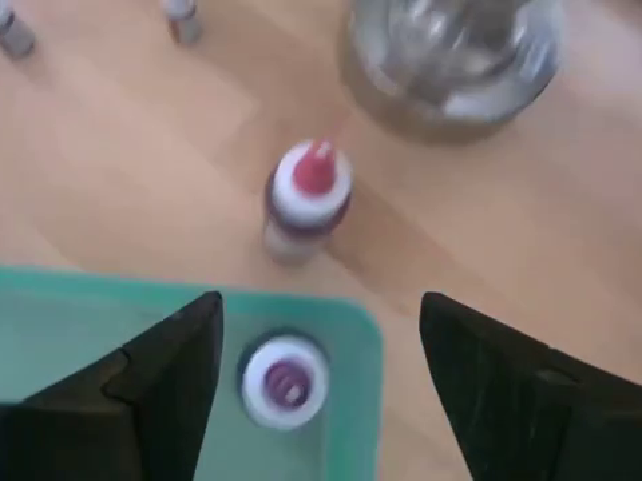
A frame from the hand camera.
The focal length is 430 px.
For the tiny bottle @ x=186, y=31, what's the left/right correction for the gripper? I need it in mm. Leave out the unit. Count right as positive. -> -74
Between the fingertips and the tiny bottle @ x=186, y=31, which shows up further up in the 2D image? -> the tiny bottle @ x=186, y=31
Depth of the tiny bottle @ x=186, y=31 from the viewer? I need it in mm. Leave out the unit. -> 262
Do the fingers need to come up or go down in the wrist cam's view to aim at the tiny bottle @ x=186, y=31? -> up
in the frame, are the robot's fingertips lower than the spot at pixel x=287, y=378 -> no
